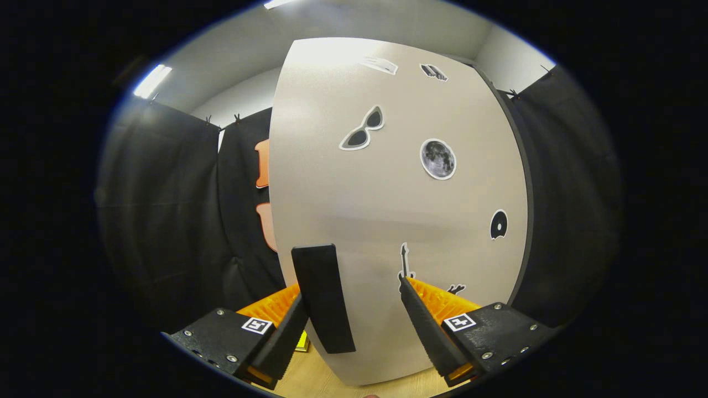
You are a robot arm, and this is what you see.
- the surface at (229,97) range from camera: 0.988 m
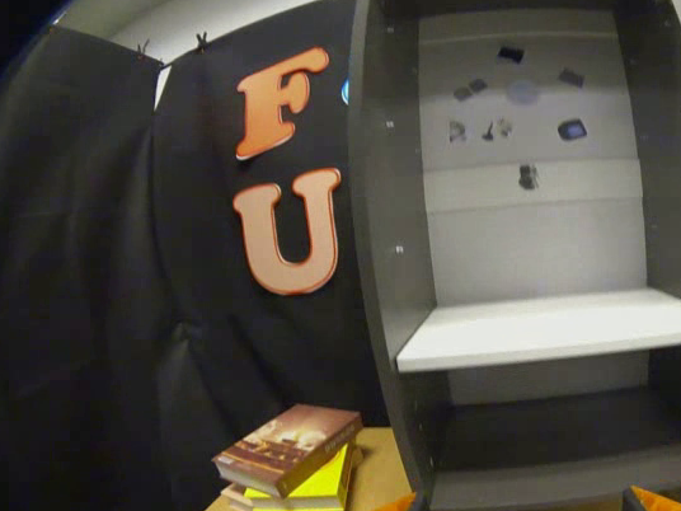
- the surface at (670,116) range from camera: 0.377 m
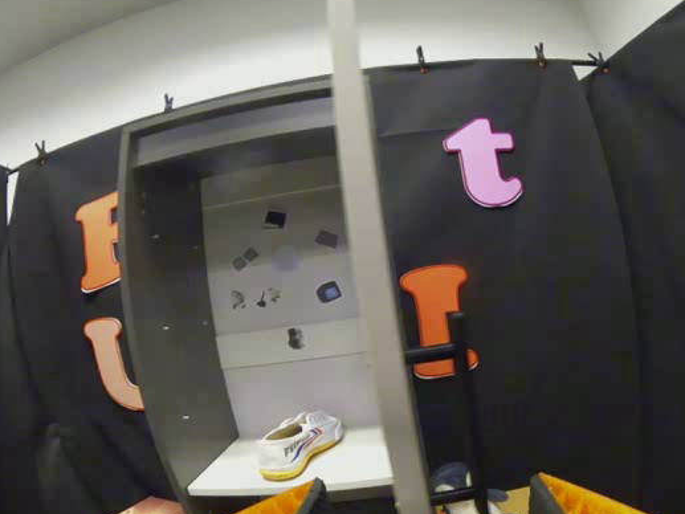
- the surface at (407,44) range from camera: 1.167 m
